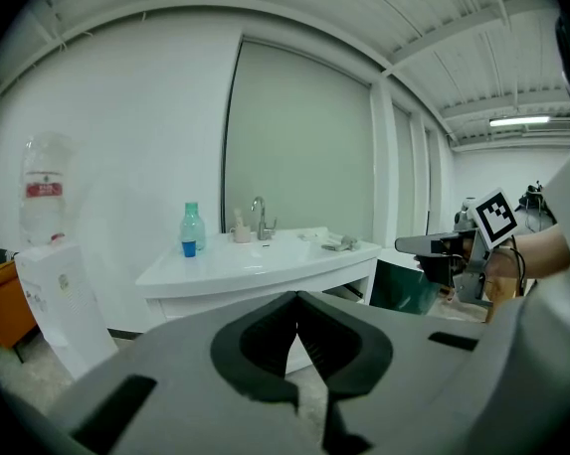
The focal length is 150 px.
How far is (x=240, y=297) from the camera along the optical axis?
1.504 ft

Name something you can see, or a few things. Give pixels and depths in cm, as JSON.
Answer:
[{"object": "blue cup", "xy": [189, 247], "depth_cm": 61.7}]

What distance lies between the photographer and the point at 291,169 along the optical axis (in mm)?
1113

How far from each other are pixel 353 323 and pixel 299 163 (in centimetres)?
120.7

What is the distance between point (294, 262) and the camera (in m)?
0.536

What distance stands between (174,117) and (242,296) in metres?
1.049

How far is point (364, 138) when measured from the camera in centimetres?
134.8

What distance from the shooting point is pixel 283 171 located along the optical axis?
1.092m

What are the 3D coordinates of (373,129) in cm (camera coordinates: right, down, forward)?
(103.4, -115.0, 138.4)

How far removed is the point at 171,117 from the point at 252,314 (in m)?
1.137

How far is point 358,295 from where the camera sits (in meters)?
0.773

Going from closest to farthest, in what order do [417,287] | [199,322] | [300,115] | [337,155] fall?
[199,322] → [417,287] → [300,115] → [337,155]

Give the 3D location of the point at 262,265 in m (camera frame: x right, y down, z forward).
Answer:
(-0.088, 0.147, 0.568)

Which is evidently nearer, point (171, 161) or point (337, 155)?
point (171, 161)

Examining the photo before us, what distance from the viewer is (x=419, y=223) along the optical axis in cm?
183.1

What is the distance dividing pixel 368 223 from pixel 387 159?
0.748 metres

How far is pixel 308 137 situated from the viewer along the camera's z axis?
1.120m
